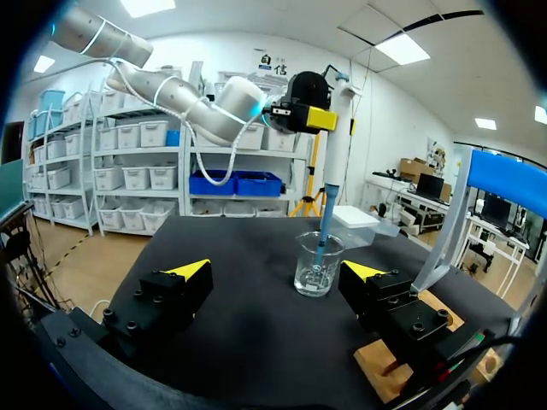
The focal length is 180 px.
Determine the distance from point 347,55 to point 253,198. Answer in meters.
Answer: About 2.491 m, straight-line.
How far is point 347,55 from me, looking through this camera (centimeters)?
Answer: It's about 188.0 cm away.
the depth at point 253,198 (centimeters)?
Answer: Looks like 163.0 cm.
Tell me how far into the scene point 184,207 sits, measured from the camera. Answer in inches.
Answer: Depth: 60.8 in.
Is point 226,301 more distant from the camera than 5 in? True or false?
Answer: true
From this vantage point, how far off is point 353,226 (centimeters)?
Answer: It's roughly 36.1 cm from the lens.
